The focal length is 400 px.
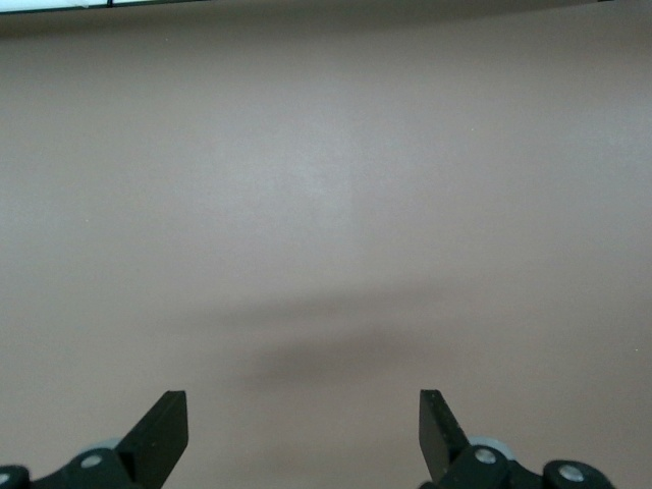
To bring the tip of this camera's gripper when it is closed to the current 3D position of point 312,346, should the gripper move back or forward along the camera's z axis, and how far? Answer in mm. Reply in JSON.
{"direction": "forward", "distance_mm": 419}

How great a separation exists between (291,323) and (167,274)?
0.636ft

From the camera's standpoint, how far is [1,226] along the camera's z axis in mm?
559

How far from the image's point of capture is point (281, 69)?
22.06 inches

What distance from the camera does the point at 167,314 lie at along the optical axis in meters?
0.574

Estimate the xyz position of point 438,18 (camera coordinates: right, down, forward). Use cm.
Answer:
(15.7, -33.1, 56.3)

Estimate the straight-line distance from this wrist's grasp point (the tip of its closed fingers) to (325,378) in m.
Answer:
0.442

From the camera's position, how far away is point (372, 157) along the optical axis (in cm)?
57.2

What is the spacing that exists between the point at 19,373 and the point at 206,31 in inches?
22.17

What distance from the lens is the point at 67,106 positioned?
55.3 centimetres

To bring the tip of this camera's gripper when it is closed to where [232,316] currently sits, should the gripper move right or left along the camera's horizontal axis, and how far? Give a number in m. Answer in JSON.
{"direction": "left", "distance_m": 0.131}

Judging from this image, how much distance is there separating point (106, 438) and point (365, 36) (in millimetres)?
699

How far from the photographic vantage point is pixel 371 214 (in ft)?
1.890

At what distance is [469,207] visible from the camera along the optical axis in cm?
58.0

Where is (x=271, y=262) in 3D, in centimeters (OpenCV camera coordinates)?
(-8.4, 1.9, 57.5)

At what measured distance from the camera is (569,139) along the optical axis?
22.81 inches

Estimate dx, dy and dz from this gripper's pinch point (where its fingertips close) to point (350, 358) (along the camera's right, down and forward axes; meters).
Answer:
(0.043, 0.100, 0.422)

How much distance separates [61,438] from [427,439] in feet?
2.130

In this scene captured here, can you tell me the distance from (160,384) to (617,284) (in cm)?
70.2

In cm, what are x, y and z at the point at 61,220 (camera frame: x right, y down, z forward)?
(-38.4, -4.1, 56.2)

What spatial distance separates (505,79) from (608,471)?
0.616 meters

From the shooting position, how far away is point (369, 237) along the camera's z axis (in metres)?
0.578
